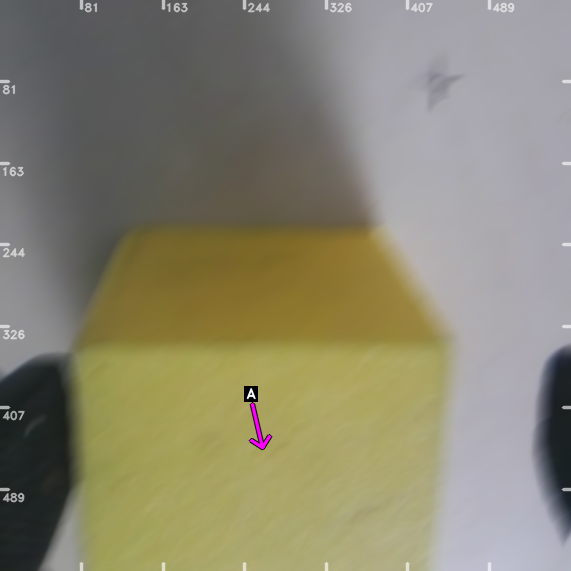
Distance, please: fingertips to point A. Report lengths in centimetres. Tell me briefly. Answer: It's 1.0 centimetres.
